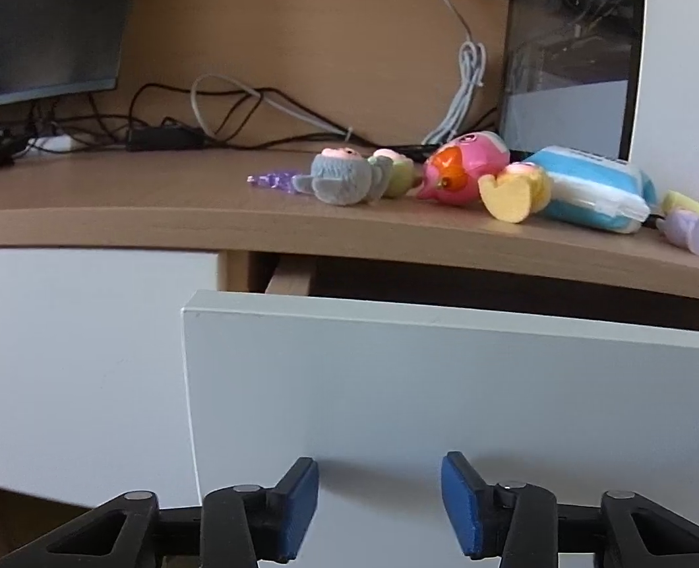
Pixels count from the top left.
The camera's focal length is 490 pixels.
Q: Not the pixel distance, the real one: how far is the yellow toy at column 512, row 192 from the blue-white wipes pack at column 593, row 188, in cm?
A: Around 5.8cm.
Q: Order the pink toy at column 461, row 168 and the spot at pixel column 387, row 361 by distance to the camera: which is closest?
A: The spot at pixel column 387, row 361.
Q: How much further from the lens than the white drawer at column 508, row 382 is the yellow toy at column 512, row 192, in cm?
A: Around 11.6cm.
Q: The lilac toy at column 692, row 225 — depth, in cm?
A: Around 26.0cm.
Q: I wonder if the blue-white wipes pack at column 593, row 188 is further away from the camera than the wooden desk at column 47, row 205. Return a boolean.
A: True
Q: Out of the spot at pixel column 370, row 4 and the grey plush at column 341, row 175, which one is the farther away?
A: The spot at pixel column 370, row 4.
